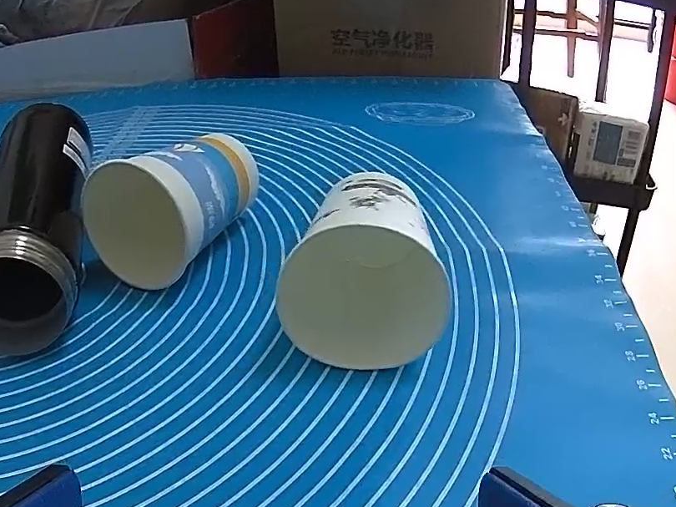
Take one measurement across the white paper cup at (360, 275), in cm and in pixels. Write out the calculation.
True span: about 6.7 cm
Edge pixels: (277, 307), (434, 249)
Span in the image = sqrt((434 - 277)^2 + (307 - 249)^2) = 167 px
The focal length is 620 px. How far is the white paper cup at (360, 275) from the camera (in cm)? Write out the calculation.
Distance from the camera = focal length * true span / span in the image = 620 * 6.7 / 167 = 24.9 cm
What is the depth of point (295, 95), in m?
0.54
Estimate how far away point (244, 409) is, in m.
0.25
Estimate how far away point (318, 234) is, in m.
0.23
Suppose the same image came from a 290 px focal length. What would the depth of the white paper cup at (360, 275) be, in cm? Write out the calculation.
Distance from the camera = focal length * true span / span in the image = 290 * 6.7 / 167 = 11.6 cm
